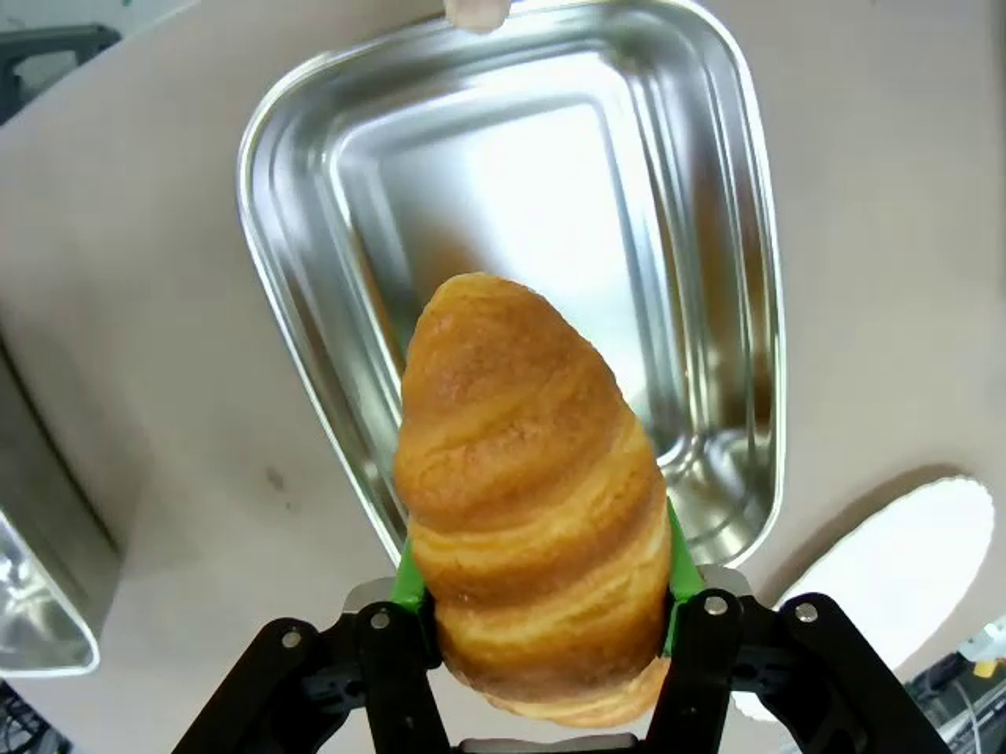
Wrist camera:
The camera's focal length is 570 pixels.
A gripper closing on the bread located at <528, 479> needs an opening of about 2 inches.
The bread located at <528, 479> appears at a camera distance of 4 inches.
